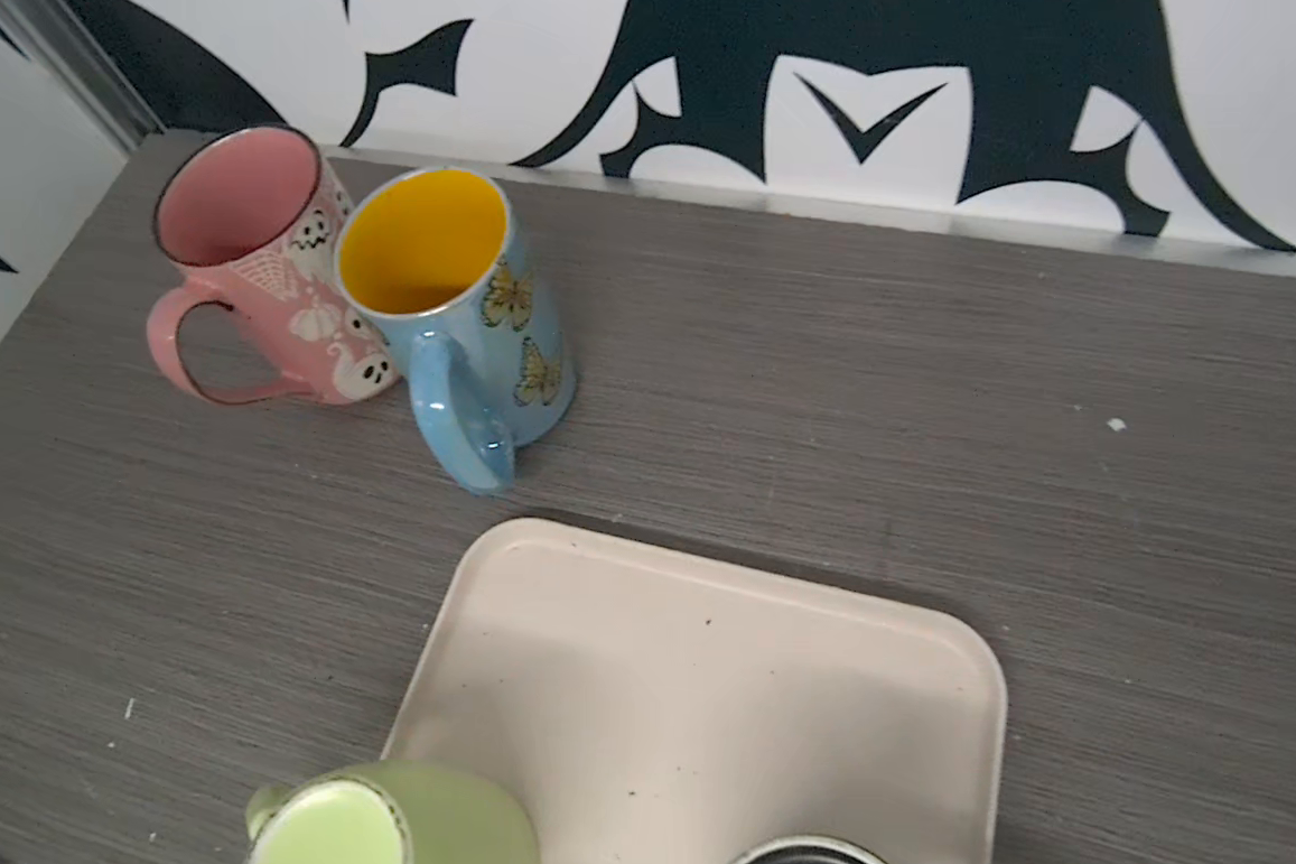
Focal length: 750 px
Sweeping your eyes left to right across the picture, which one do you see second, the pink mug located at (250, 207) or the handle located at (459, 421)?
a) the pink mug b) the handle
b
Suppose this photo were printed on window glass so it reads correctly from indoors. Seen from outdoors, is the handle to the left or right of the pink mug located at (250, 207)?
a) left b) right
a
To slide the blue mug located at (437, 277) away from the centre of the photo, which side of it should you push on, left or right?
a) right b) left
a
